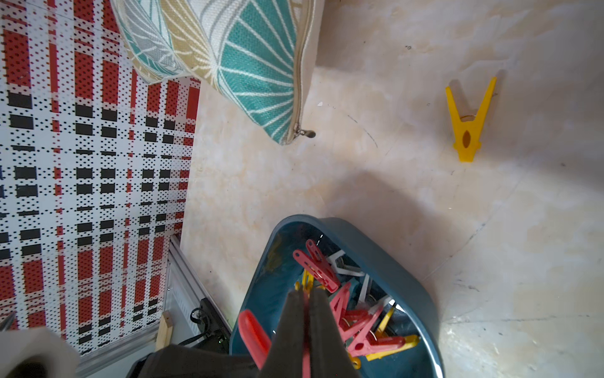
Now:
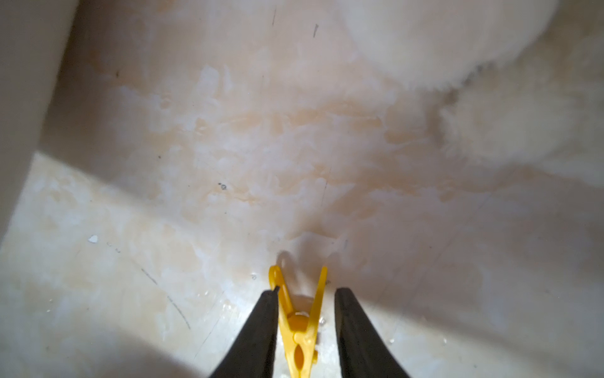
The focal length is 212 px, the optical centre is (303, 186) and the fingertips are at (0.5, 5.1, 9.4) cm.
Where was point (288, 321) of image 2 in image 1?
[459, 118]
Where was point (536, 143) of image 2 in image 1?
out of view
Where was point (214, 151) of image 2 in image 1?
[403, 25]
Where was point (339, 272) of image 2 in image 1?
[506, 84]
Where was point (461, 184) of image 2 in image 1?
out of view
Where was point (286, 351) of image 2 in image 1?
[457, 136]
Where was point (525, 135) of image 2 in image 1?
out of view
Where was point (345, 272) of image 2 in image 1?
[512, 83]
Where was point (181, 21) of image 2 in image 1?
out of view
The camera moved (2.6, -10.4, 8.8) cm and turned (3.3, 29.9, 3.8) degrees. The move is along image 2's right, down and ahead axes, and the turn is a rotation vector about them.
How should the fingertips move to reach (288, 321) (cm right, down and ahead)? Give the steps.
Match in image 1: (459, 118)
Lens distortion: small, but non-square pixels can throw off triangulation
Estimated depth ≈ 10.4 cm
Right of the camera ≈ -0.7 cm
Down from the camera ≈ 6.2 cm
Offset = (right, down, depth) − fingertips = (-0.7, 6.2, 10.4) − (0.5, 5.1, 9.4) = (-1.2, 1.1, 1.0) cm
Between the fingers? maybe
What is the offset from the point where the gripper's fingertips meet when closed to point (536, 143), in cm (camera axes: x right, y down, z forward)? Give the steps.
Match in image 1: out of view, so can't triangulate
Estimated depth ≈ 7.9 cm
Right of the camera = (x − centre x) × depth / focal length = (536 − 303) × 7.9 / 212 = 8.7 cm
Down from the camera = (y − centre y) × depth / focal length = (143 − 186) × 7.9 / 212 = -1.6 cm
Offset = (right, down, depth) − fingertips = (8.7, -1.6, 7.9) − (0.5, 5.1, 9.4) = (8.2, -6.7, -1.5) cm
Between the fingers? no
